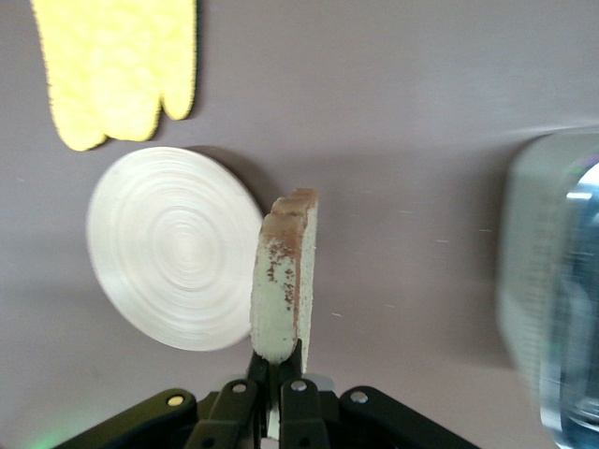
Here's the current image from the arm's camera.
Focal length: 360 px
What distance separates the spot at (90,129) from the camera? Report lengths in cm. Digits only.
53.4
I want to know how far the toast located at (285,280) is from the camera. Report lengths in cm. Digits only.
14.0
How far do you reckon the plate located at (173,248) is from the toast located at (285,280)? Report lengths in cm. Digits only.
44.7
distance camera the spot at (392,202)
Report lengths in cm. Digits only.
44.5
